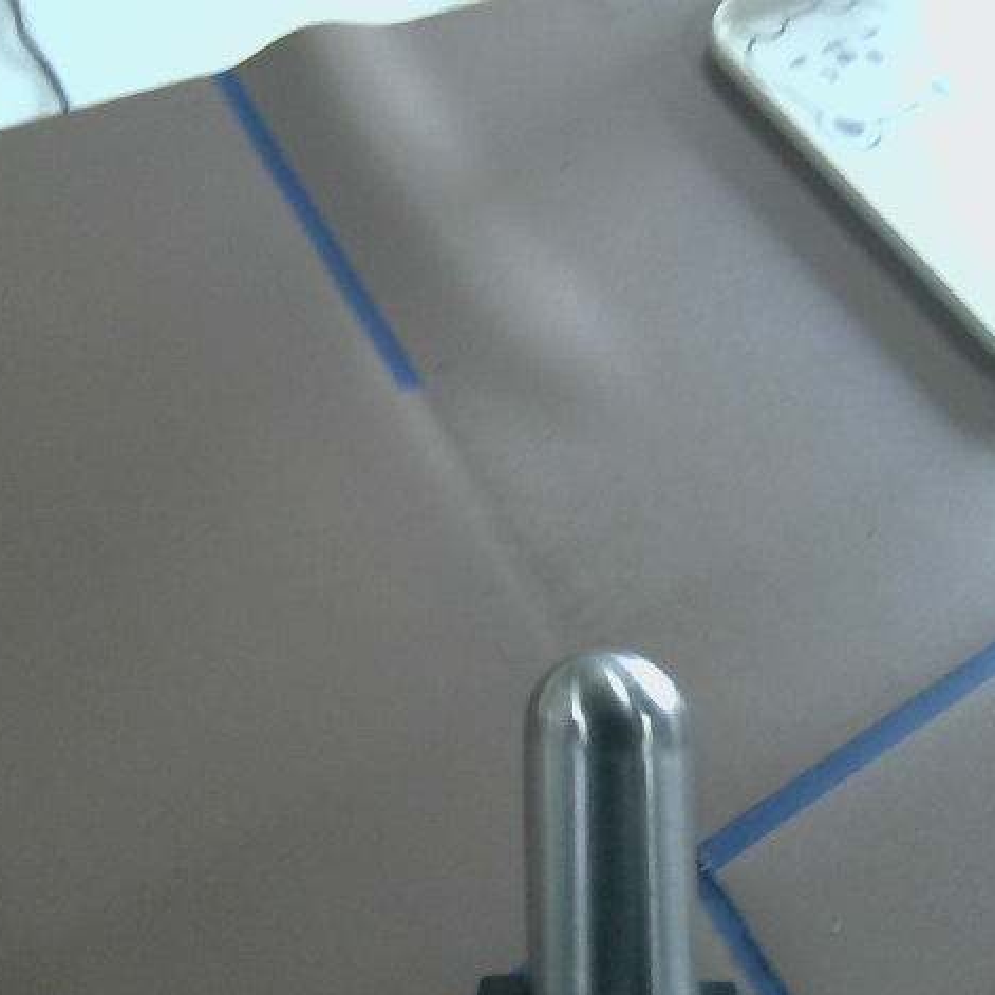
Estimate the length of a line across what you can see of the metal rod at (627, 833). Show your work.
Real size: about 2.2 cm
Edge pixels: (526, 836), (688, 832)
Apparent size = sqrt((688 - 526)^2 + (836 - 832)^2) = 162 px
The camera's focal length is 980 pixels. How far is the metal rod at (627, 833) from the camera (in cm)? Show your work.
Distance from the camera = focal length * real size / apparent size = 980 * 2.2 / 162 = 13.3 cm
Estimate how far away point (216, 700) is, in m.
0.326
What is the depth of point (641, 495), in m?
0.387
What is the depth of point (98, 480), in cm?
35.6
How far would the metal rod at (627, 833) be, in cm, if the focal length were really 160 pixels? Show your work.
Distance from the camera = focal length * real size / apparent size = 160 * 2.2 / 162 = 2.2 cm
